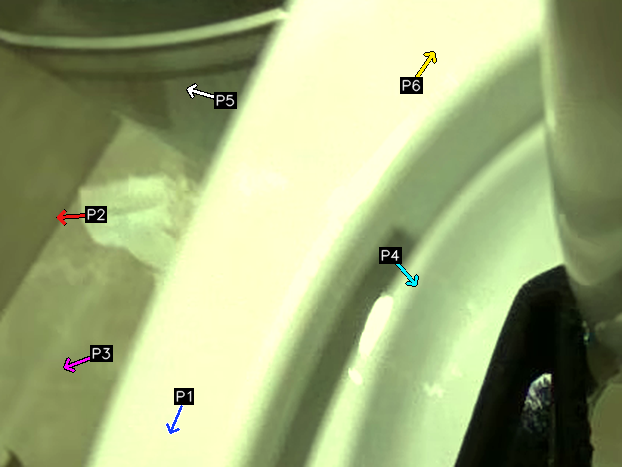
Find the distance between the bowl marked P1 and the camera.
Looks like 28.5 cm.

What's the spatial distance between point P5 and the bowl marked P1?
Around 26.5 cm.

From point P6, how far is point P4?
Roughly 9.0 cm.

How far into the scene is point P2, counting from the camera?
Point P2 sits about 80.4 cm away.

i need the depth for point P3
I'd say 78.1 cm.

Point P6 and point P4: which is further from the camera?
Point P4, it's more distant.

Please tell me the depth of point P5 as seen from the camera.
It's about 51.6 cm away.

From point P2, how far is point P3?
About 11.5 cm, straight-line.

